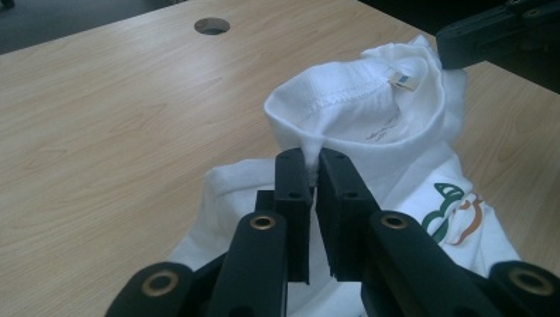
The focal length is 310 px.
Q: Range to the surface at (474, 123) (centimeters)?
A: 34.1 centimetres
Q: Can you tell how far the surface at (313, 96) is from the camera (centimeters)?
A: 13.8 centimetres
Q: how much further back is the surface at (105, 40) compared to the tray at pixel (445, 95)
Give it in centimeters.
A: no tray visible
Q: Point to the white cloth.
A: (373, 120)
